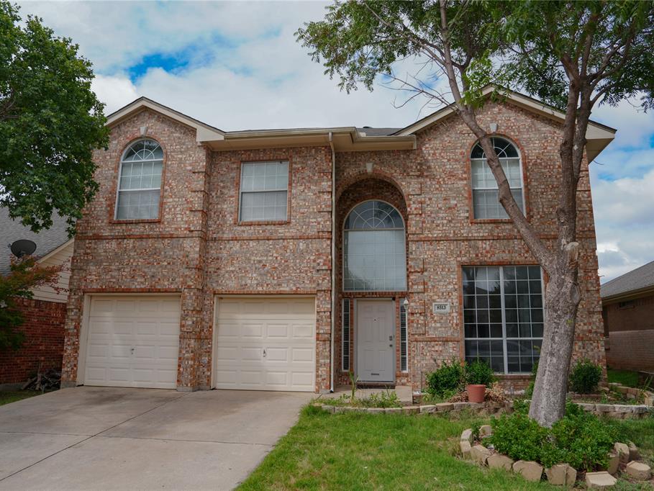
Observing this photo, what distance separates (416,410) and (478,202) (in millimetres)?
5308

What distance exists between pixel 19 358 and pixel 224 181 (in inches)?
271

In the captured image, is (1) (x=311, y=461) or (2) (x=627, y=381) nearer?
(1) (x=311, y=461)

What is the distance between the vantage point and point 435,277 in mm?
11258

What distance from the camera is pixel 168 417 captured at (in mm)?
8811

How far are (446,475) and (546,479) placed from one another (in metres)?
1.17

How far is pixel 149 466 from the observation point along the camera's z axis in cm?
628

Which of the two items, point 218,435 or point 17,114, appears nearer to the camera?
point 218,435

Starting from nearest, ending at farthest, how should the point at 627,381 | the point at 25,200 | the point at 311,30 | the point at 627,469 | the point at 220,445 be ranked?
the point at 627,469, the point at 220,445, the point at 25,200, the point at 311,30, the point at 627,381

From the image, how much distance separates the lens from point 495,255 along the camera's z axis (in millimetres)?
11186

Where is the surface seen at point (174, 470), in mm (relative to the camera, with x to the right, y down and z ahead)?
(-1906, 2811, 6123)

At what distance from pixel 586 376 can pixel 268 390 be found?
6894mm

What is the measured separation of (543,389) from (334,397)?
4.71 meters

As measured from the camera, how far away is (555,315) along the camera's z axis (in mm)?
6908

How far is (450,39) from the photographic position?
9.64 meters

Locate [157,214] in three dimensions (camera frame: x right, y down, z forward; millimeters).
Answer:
(-4219, -761, 12180)

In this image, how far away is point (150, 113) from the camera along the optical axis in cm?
1270

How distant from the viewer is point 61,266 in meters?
11.9

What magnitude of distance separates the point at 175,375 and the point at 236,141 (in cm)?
578

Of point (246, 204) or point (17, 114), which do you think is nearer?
point (17, 114)

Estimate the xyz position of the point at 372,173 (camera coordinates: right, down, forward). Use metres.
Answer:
(1.14, -1.79, 12.20)

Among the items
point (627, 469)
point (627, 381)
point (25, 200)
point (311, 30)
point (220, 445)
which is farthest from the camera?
point (627, 381)

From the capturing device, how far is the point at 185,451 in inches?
270
